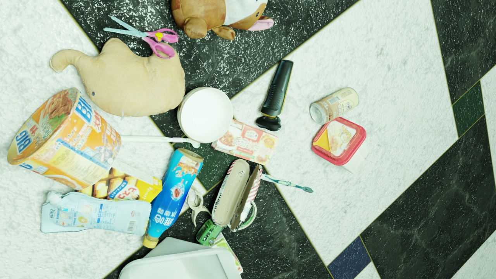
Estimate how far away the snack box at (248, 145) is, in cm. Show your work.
Edges: (212, 142), (267, 163)
Real size ≈ 13.7 cm
Apparent size = sqrt((267 - 212)^2 + (163 - 142)^2) = 59 px
Focal length ≈ 360 px
Depth = focal length * real size / apparent size = 360 * 13.7 / 59 = 83.6 cm
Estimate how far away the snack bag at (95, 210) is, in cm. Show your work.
Edges: (41, 211), (149, 214)
Real size ≈ 20.7 cm
Apparent size = sqrt((149 - 41)^2 + (214 - 211)^2) = 108 px
Depth = focal length * real size / apparent size = 360 * 20.7 / 108 = 69.0 cm
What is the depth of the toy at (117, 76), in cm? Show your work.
Edges: (49, 60), (185, 94)
Real size ≈ 24.5 cm
Apparent size = sqrt((185 - 49)^2 + (94 - 60)^2) = 140 px
Depth = focal length * real size / apparent size = 360 * 24.5 / 140 = 63.0 cm
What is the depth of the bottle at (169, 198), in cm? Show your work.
Edges: (192, 151), (146, 247)
Real size ≈ 22.4 cm
Apparent size = sqrt((192 - 146)^2 + (247 - 151)^2) = 106 px
Depth = focal length * real size / apparent size = 360 * 22.4 / 106 = 76.1 cm
